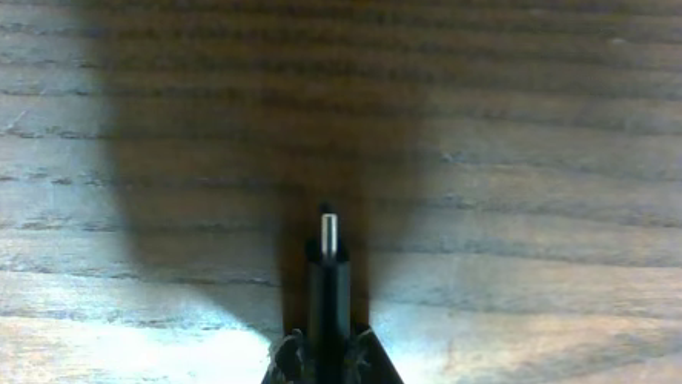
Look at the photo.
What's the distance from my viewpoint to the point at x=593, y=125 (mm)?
80 millimetres

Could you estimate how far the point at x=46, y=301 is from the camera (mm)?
85 millimetres

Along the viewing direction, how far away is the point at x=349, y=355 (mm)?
88 millimetres

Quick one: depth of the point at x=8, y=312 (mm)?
86 millimetres

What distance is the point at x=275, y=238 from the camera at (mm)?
84 millimetres

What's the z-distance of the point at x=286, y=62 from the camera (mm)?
71 millimetres

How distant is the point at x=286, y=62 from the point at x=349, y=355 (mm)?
51 millimetres

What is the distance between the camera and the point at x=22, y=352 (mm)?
90 millimetres

